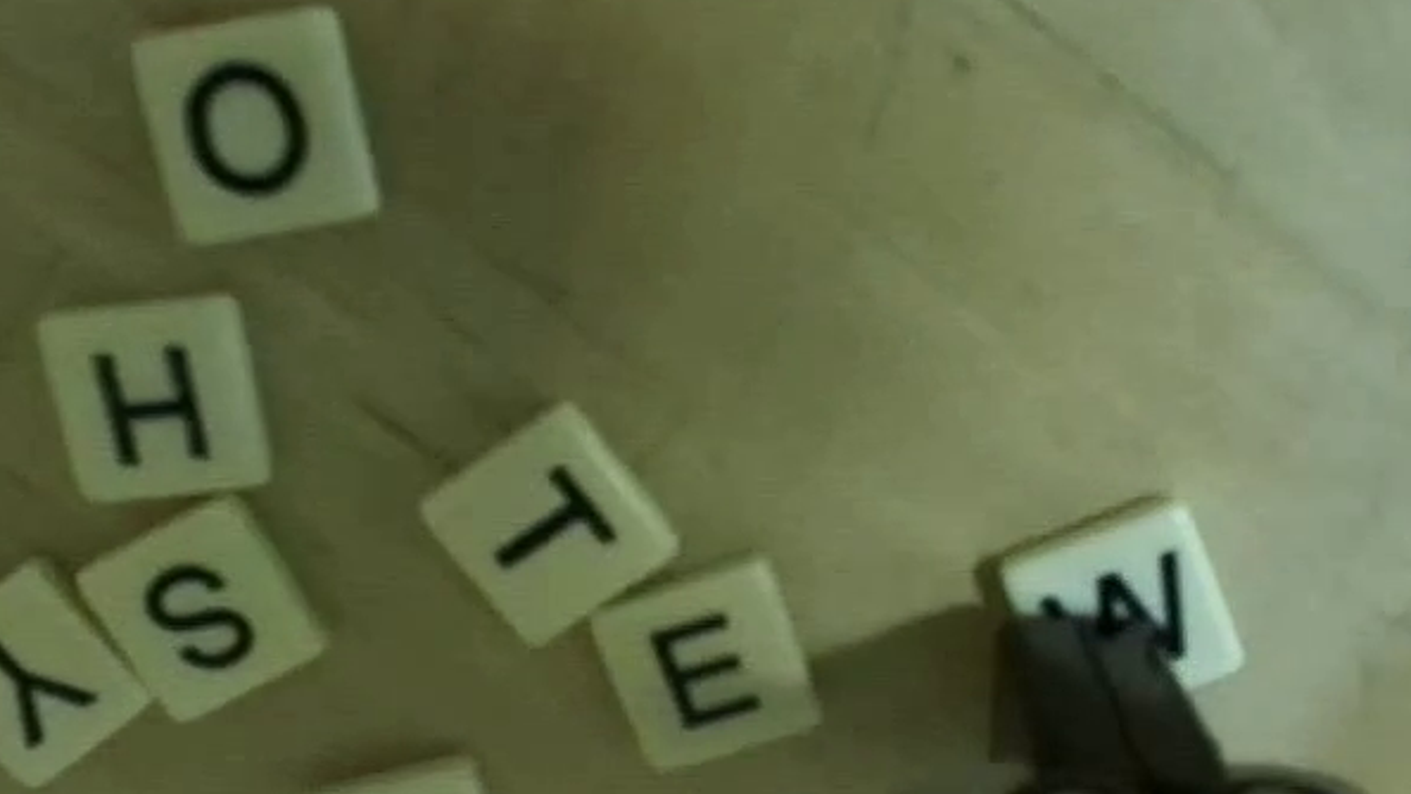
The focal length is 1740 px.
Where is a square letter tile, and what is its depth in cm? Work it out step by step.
Position in the image: (554, 526)
Edges: (475, 584), (628, 471)
Apparent span = √((628 - 475)² + (584 - 471)²) = 190 px
Actual span ≈ 1.9 cm
Depth = focal length · actual span / apparent span = 1740 · 1.9 / 190 = 17.4 cm
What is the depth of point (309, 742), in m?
0.183
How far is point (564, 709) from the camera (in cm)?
18.0
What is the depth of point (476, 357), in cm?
16.7
